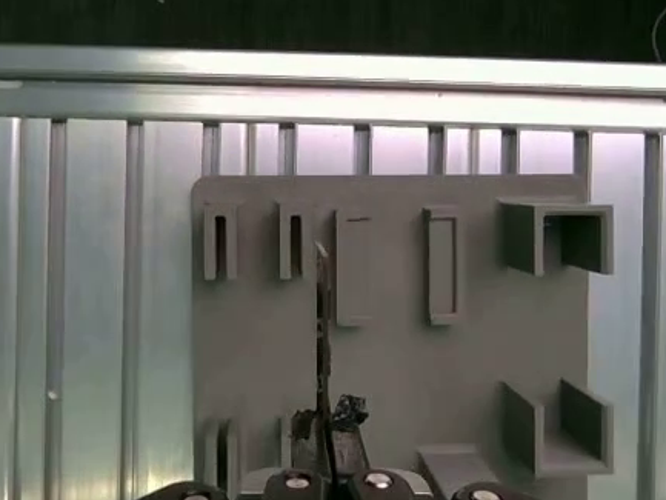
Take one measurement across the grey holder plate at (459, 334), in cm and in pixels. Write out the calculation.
Physical size: about 20.6 cm
Edges: (194, 343), (586, 343)
Apparent size = 586 - 194 = 392 px
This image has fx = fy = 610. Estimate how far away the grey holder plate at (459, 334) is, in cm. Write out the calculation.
Depth = focal length * physical size / apparent size = 610 * 20.6 / 392 = 32.1 cm
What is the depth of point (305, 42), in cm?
112.2
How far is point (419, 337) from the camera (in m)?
0.315
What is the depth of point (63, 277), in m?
0.315
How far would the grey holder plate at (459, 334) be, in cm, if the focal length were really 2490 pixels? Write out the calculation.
Depth = focal length * physical size / apparent size = 2490 * 20.6 / 392 = 130.9 cm
